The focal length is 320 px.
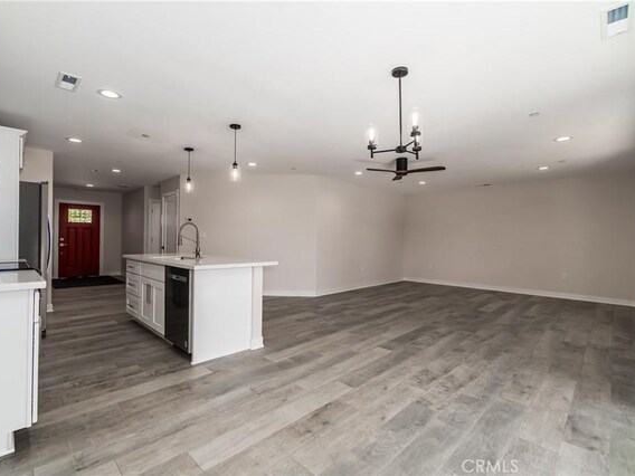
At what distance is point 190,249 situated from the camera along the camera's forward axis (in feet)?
21.4

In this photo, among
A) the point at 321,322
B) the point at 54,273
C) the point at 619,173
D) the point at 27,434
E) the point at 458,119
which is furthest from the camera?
the point at 54,273

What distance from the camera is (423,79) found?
98.4 inches

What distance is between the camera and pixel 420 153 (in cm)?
465

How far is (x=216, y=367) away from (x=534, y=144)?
4.56 m

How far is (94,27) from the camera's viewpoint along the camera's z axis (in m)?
1.98

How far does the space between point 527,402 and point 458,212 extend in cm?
610

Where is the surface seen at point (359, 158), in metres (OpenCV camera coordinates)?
(0.66, -1.24, 4.93)

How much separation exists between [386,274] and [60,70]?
7.09 meters

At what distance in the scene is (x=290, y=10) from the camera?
178cm

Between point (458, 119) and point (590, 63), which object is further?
point (458, 119)

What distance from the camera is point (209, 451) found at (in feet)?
5.68

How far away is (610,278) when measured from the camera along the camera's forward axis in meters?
5.76

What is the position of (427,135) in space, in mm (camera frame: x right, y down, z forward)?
(1335, -1239, 3825)

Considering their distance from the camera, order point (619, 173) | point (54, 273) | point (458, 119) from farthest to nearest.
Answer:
point (54, 273), point (619, 173), point (458, 119)

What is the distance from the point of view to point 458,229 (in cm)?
777

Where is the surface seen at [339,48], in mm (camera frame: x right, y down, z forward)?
(147, -1259, 2110)

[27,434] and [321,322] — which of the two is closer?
[27,434]

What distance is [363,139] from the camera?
4.00 meters

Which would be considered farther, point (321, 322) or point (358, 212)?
point (358, 212)

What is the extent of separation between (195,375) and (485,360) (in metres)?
2.67

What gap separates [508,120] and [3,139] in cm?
500

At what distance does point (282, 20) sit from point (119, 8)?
2.98ft
